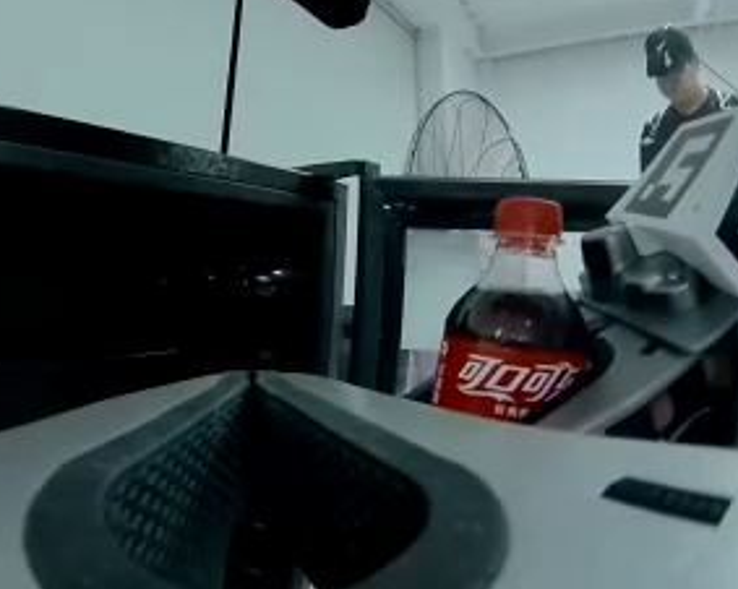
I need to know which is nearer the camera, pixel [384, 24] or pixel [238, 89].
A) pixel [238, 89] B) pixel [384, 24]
A

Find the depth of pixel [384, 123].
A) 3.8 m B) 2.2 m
B

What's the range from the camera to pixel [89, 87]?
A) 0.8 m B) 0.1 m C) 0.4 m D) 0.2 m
A

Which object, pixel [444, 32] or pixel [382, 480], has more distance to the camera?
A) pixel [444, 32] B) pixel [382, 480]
A

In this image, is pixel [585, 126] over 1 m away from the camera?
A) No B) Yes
B

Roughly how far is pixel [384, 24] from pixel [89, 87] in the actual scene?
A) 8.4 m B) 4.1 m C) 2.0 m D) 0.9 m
C

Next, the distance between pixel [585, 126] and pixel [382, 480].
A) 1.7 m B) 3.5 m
B

